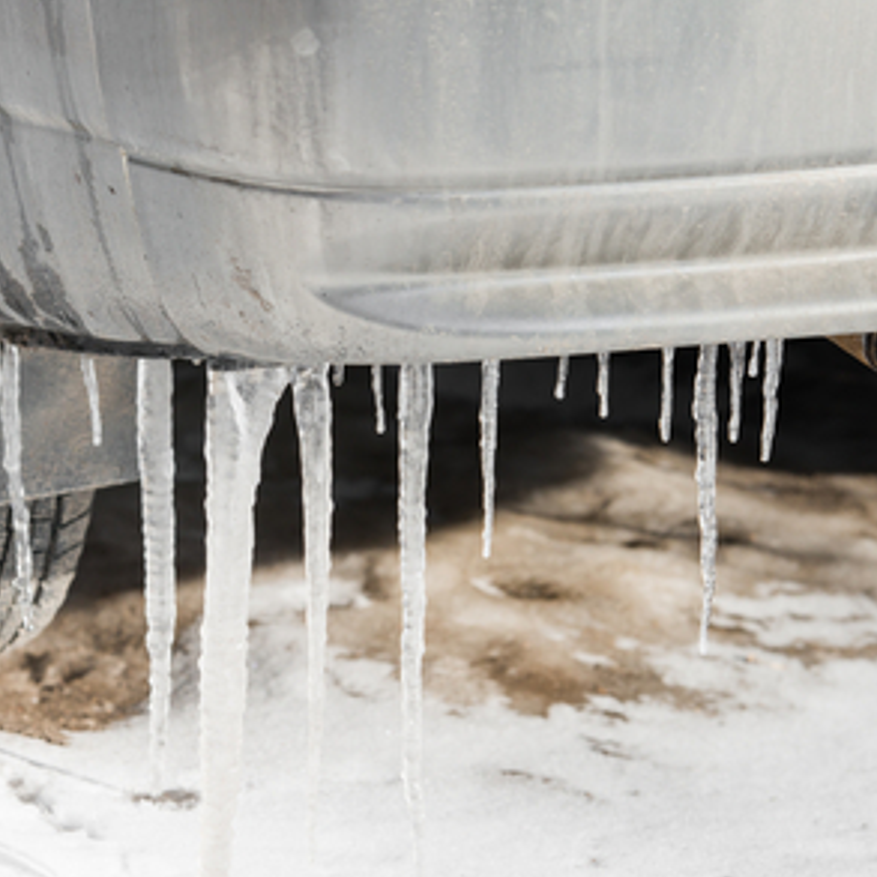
What would the long icicle near (x=318, y=558) measure tip to tip?
(A) 0.9 ft (B) 0.1 ft (C) 0.5 ft (D) 0.3 ft
Answer: A
Please tell me the depth of the long icicle near (x=318, y=558) as seen from the camera.
(A) 8.8 ft (B) 4.2 ft (C) 18.3 ft
Answer: B
